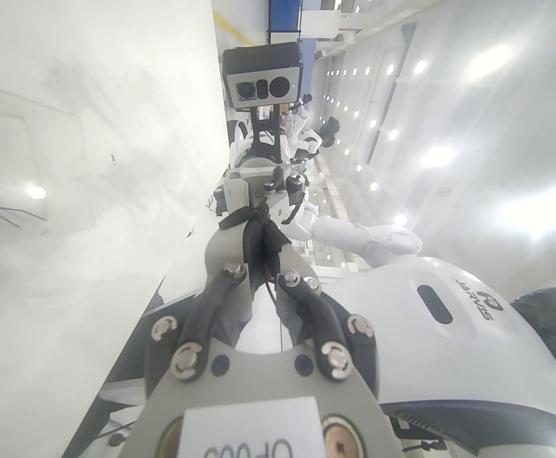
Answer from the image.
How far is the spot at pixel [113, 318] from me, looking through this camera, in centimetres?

About 24.8 cm

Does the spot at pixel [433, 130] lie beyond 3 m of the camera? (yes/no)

Yes

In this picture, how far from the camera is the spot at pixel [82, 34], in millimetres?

About 196 mm

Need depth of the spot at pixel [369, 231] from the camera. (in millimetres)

About 550 mm

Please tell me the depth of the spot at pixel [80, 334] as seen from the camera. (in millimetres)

About 208 mm

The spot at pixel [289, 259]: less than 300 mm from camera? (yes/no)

Yes

